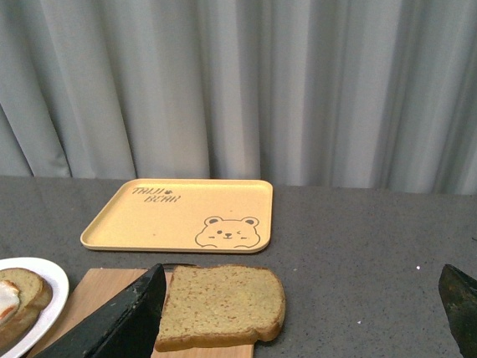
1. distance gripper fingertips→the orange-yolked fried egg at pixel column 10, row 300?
Around 410 mm
